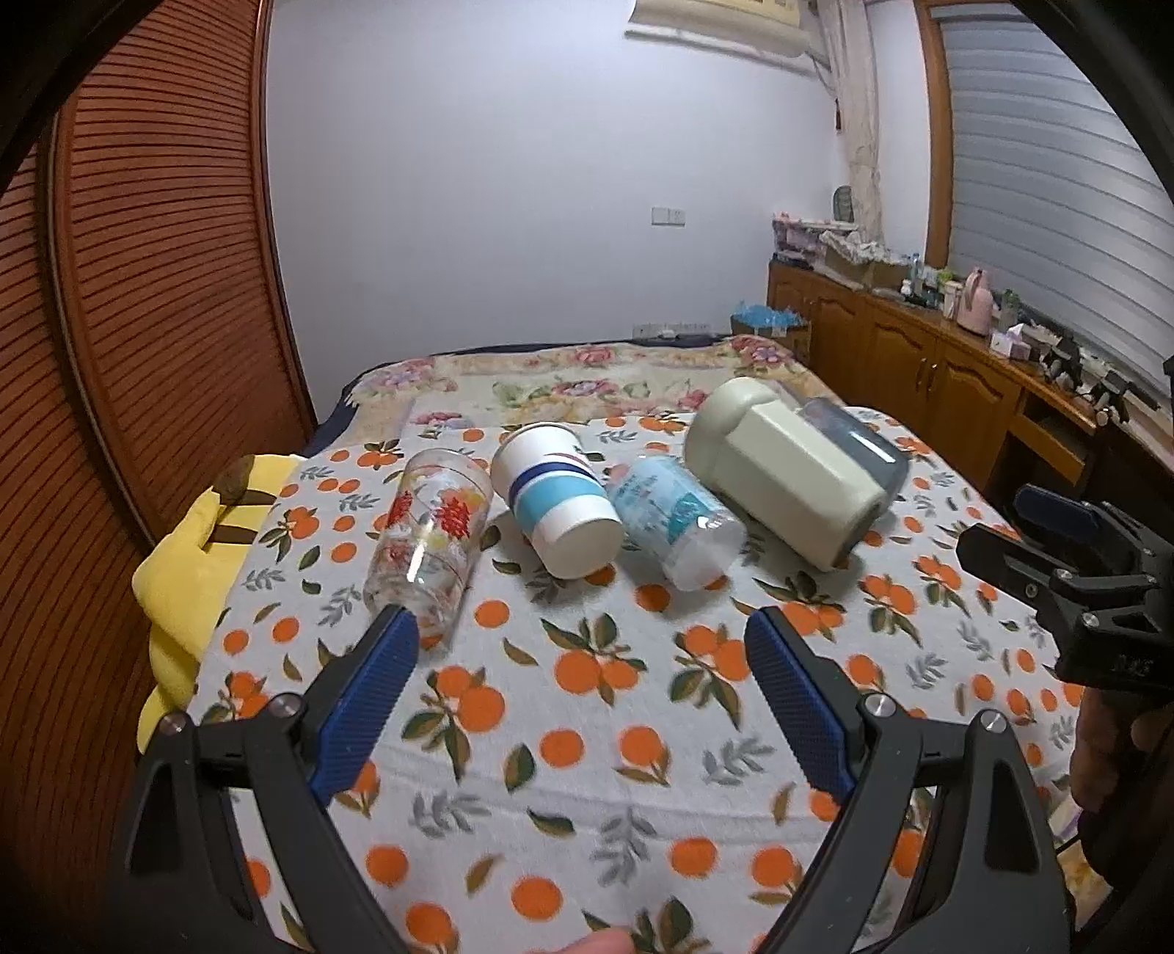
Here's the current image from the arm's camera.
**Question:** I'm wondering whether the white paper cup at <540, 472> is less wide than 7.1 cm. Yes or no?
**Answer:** Yes.

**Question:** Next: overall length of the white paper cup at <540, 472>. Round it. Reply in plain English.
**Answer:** I'd say 10 cm.

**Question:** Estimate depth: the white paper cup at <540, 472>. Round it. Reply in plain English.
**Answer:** I'd say 27 cm.

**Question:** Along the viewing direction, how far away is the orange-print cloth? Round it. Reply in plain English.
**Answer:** It's 18 cm away.

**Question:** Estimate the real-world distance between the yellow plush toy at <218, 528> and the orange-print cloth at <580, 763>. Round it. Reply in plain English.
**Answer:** Roughly 54 cm in a straight line.

